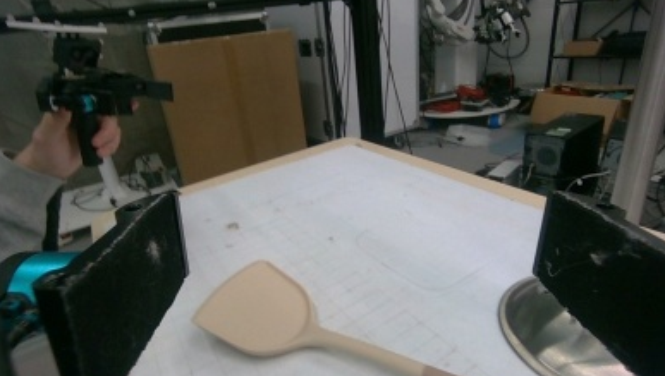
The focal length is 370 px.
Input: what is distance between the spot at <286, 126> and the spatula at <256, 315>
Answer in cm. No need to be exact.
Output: 180 cm.
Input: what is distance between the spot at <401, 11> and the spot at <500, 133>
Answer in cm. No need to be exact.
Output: 114 cm.
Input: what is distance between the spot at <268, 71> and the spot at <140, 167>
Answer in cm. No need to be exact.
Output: 106 cm.
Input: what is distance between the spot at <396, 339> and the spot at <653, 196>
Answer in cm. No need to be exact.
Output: 193 cm.
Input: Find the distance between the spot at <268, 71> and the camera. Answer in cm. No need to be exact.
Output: 193 cm.
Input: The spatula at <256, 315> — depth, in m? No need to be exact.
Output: 0.35 m.
